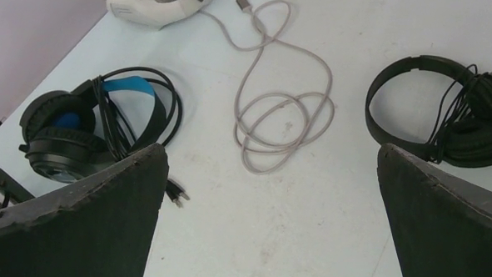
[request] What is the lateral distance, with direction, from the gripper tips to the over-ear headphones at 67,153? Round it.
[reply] left 27 cm
